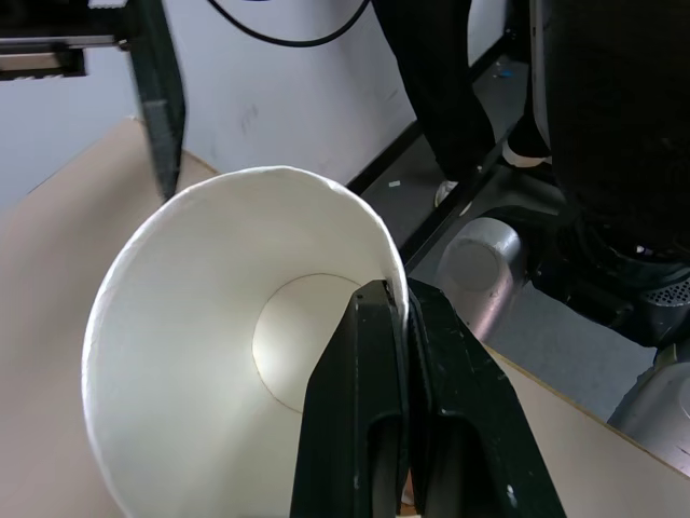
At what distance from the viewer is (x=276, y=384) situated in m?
0.14

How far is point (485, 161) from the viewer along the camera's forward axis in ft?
3.60

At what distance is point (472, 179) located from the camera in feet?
3.64

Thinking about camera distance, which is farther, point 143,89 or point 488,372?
point 143,89

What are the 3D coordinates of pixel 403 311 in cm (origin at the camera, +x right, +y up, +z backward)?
(1.1, -0.9, -7.7)

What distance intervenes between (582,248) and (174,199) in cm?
34.0

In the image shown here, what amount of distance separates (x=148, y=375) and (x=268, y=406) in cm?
4.6

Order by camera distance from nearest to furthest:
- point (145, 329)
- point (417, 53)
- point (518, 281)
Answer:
point (145, 329), point (518, 281), point (417, 53)

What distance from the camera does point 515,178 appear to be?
1.16 m

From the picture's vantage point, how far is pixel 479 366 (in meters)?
0.07

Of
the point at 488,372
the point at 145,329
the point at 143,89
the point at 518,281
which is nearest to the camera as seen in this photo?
the point at 488,372

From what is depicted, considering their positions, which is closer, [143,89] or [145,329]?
[145,329]

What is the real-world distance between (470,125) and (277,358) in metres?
0.99

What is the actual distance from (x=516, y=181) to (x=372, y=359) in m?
1.21

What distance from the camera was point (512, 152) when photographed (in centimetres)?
103.4

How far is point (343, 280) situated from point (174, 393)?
0.06 metres

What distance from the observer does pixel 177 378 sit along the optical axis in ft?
0.39

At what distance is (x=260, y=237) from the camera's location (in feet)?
0.41

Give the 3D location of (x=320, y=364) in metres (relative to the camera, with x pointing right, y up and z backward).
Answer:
(-0.004, -0.017, -0.069)

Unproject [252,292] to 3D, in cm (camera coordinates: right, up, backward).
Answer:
(-3.1, -1.1, -14.4)

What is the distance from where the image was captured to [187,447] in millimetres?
108

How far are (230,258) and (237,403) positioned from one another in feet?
0.15
